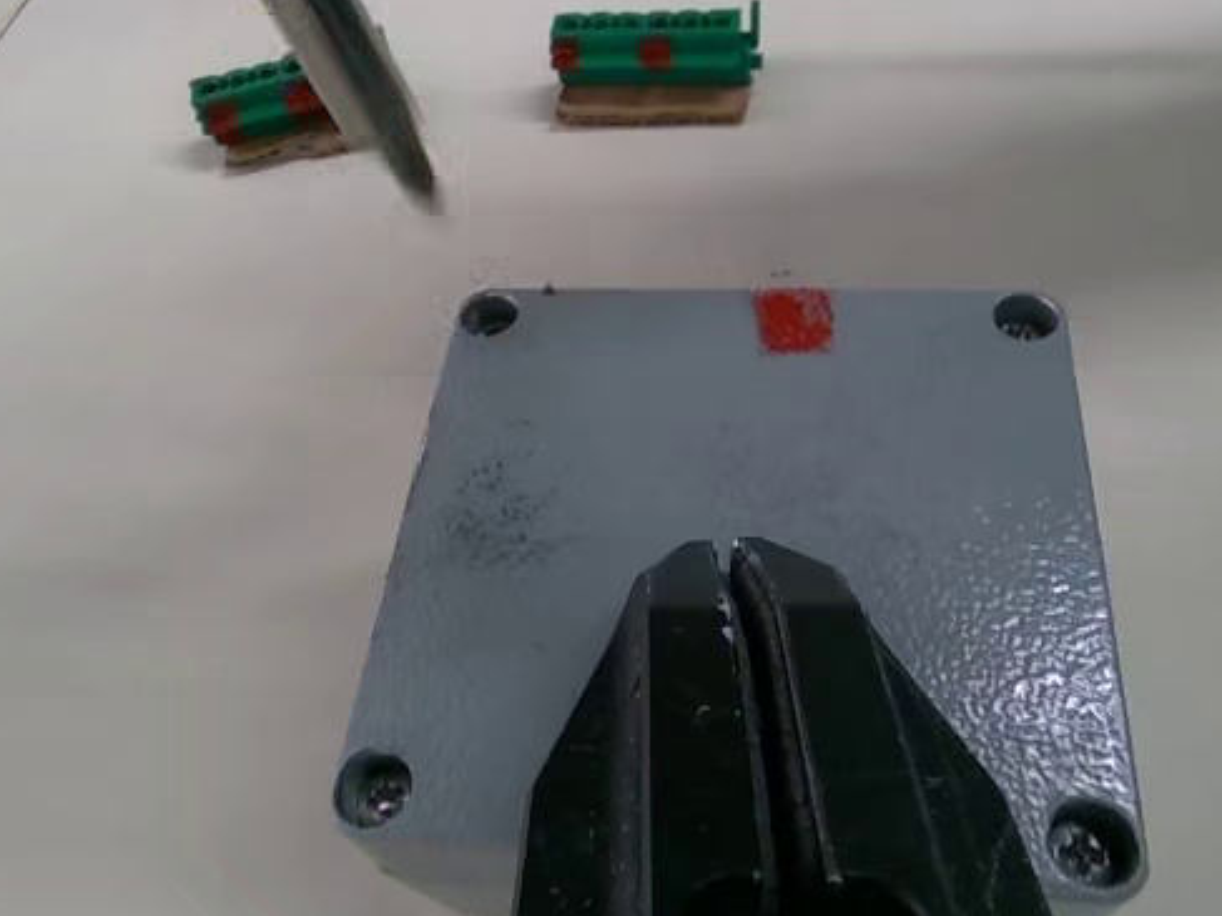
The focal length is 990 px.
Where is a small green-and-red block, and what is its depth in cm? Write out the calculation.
Position in the image: (259, 101)
Edge pixels: (253, 69), (266, 136)
Apparent span = √((266 - 253)² + (136 - 69)²) = 68 px
Physical span ≈ 1.6 cm
Distance from the camera = focal length · physical span / apparent span = 990 · 1.6 / 68 = 23.3 cm
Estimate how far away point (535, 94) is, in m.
0.247
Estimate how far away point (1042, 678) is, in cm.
9.5
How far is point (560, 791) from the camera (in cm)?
6.8
